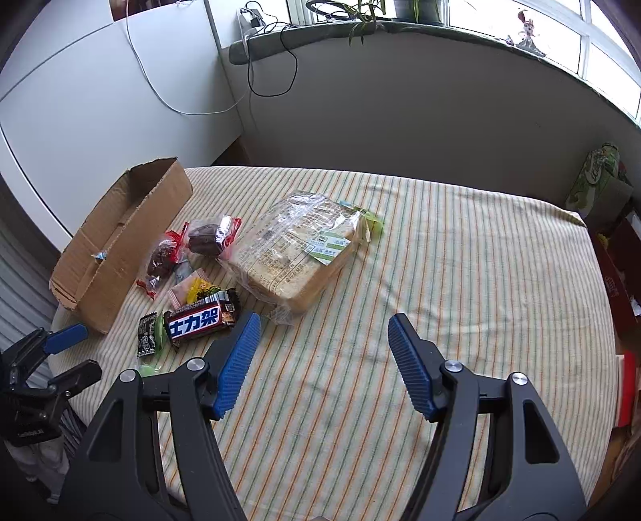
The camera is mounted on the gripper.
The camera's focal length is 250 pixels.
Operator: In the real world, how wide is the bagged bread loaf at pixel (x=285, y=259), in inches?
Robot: 4.2 inches
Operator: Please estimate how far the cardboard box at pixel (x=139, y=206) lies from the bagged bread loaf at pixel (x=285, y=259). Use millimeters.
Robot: 207 millimeters
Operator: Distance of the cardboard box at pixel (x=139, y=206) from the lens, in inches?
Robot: 9.2 inches
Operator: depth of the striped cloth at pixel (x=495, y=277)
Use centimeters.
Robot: 19.0 centimeters
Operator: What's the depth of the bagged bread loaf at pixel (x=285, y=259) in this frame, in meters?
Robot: 0.188 meters
